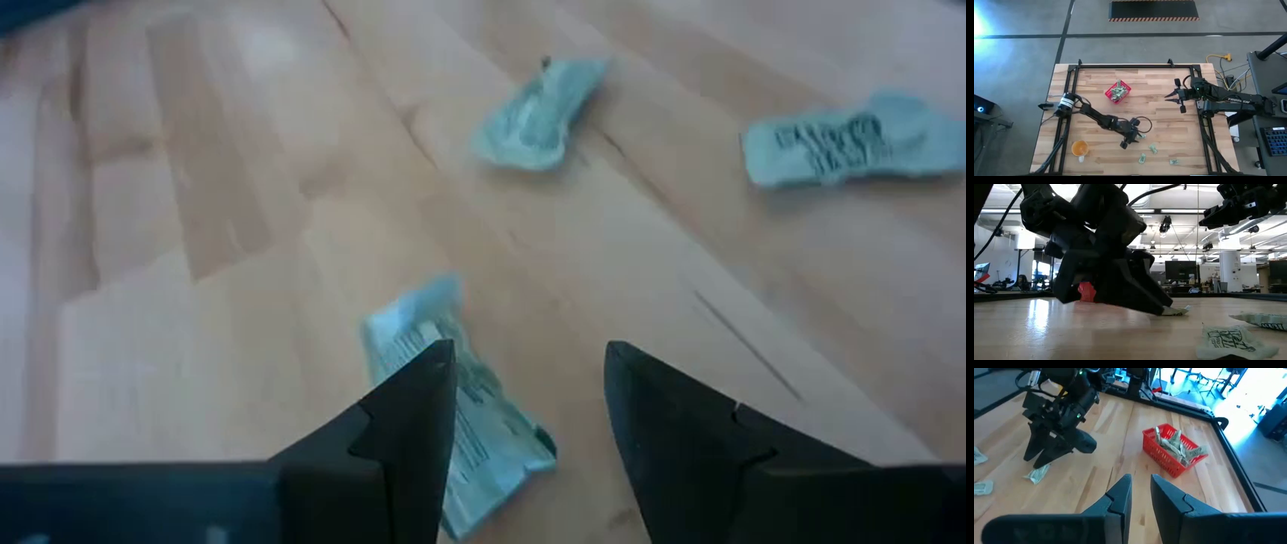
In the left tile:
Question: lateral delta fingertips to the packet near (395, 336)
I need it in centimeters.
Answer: left 3.3 cm

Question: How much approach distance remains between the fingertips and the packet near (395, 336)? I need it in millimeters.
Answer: 15 mm

